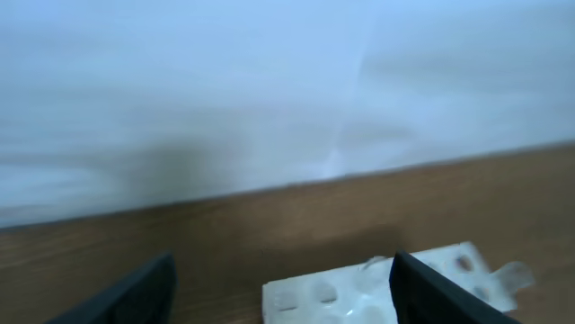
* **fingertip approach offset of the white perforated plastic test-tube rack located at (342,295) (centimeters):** 7.7
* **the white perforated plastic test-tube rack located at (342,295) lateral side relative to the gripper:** right
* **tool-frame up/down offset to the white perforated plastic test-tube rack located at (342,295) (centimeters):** down 10.5
